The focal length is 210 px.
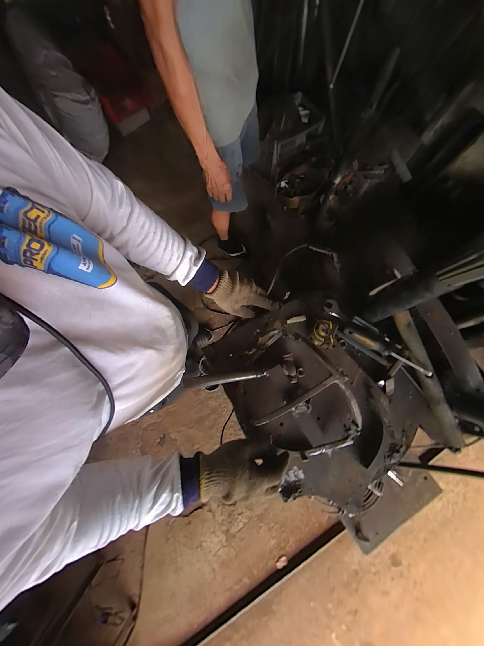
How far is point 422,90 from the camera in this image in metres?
1.137

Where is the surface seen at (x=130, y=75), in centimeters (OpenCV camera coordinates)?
(-68.0, -151.0, 126.8)

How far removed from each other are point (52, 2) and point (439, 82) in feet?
6.855

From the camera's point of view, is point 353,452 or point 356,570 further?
point 356,570

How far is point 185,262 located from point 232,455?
0.347 metres

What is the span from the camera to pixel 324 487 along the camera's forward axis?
0.403 metres

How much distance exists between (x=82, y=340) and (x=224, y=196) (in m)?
0.652

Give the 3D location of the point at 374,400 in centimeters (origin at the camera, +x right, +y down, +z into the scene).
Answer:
(27.7, 16.1, 43.5)

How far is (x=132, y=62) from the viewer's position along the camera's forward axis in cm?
126.3

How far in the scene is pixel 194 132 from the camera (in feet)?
1.793

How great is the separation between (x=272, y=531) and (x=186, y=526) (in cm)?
43.6

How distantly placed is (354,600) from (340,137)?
2465 millimetres

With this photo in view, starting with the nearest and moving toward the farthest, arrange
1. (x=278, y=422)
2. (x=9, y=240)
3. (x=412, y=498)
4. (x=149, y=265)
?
(x=9, y=240), (x=149, y=265), (x=278, y=422), (x=412, y=498)

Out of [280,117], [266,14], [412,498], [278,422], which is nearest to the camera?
[278,422]

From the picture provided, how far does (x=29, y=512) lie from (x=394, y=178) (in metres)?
1.996

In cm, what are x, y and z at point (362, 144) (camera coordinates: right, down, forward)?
(73.4, -108.7, 126.7)

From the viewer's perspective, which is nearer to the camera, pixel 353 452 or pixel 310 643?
pixel 353 452

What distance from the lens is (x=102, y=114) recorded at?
1.299 meters

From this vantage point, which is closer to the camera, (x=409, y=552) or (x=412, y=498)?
(x=412, y=498)

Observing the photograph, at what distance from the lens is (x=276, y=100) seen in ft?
4.322

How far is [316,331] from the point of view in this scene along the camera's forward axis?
1.522 ft

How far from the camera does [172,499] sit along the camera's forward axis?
31.1 cm

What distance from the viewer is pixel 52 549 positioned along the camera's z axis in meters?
0.227
